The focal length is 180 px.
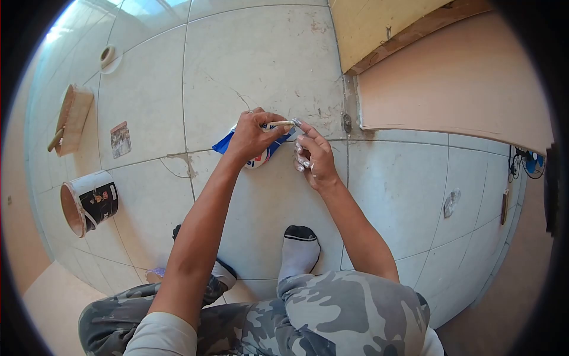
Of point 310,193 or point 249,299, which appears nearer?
point 310,193

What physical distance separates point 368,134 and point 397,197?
0.209 m

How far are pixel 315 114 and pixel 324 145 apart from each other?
0.322 ft

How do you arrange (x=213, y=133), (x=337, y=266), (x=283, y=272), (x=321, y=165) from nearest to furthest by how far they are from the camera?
(x=321, y=165) < (x=213, y=133) < (x=283, y=272) < (x=337, y=266)

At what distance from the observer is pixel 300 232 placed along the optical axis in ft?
1.501

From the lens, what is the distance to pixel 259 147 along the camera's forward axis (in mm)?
339

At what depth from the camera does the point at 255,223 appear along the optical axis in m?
0.470

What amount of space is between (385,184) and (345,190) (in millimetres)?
190

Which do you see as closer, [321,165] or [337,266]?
[321,165]

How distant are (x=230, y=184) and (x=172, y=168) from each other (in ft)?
0.717

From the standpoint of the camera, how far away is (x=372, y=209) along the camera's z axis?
46.6 centimetres

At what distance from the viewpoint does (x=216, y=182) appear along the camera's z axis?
318 millimetres

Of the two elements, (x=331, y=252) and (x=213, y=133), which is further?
(x=331, y=252)

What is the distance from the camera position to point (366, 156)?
42.8 cm

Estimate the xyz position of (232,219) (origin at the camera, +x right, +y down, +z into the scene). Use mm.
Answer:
(-126, 81, 469)

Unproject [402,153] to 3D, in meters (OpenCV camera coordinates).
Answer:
(0.345, -0.099, 0.420)

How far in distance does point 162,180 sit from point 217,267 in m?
0.283

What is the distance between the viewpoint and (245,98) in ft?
1.268

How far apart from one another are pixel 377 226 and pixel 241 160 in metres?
0.426

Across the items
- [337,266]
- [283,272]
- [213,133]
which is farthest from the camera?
[337,266]

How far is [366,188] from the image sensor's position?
1.473 feet

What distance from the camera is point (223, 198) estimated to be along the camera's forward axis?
0.322 metres

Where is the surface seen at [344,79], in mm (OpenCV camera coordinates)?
(160, -268, 370)
